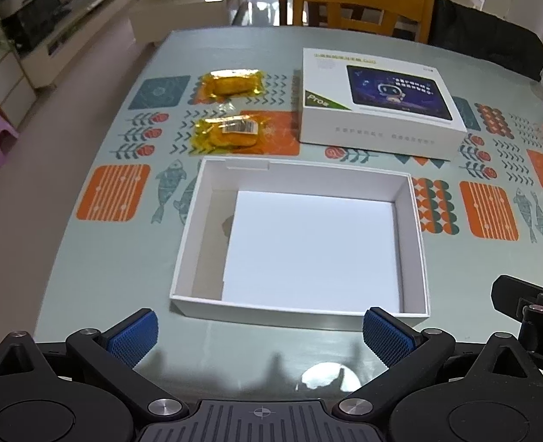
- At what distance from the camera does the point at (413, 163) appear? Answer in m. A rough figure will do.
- 0.45 metres
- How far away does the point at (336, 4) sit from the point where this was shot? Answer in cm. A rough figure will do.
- 76 centimetres
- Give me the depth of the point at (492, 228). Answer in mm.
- 395 millimetres
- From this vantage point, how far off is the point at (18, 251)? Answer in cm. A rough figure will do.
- 122 centimetres
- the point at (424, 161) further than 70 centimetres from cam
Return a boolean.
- false
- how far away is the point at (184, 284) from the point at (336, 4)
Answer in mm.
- 854 millimetres
